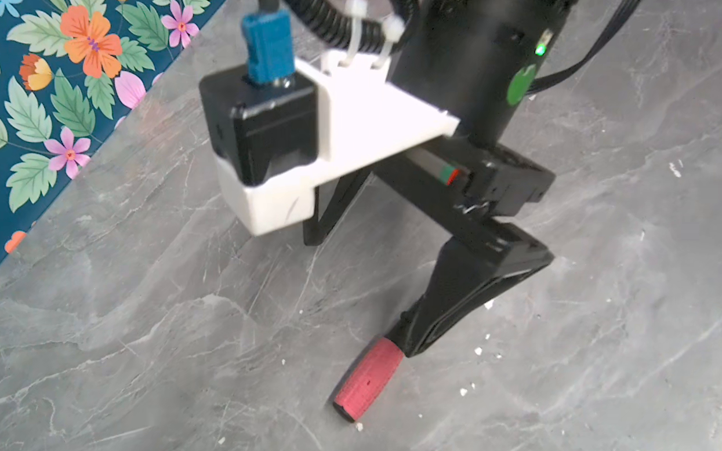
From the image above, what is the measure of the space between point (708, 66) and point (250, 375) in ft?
1.34

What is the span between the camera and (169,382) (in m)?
0.30

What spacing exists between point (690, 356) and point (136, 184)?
1.701 feet

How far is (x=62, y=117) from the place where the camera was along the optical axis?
49.7 cm

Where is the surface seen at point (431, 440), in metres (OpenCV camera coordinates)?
(0.043, 0.127, 0.239)

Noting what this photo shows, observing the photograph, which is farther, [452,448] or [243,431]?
[243,431]

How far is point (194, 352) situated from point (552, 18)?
31.1 cm

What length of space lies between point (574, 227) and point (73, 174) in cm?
60.7

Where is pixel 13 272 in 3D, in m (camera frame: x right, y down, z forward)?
(-0.429, 0.053, 0.424)

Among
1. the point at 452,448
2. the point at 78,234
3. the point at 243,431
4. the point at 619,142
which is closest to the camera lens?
the point at 452,448

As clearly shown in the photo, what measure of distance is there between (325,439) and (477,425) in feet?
0.32

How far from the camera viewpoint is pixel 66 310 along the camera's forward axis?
372 mm

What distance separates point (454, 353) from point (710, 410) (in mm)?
129

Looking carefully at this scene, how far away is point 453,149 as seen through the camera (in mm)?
174

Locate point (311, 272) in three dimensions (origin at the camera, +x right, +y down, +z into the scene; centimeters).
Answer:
(-4.4, 3.8, 32.7)

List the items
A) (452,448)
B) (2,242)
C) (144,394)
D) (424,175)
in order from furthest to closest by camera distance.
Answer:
(2,242) → (144,394) → (452,448) → (424,175)

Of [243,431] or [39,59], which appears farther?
[39,59]

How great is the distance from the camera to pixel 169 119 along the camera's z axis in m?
0.51

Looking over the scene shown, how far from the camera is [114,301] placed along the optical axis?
1.191 ft

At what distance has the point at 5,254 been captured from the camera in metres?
0.47

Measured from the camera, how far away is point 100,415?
0.30 metres

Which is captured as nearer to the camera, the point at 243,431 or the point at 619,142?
the point at 243,431

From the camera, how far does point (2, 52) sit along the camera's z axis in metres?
0.43
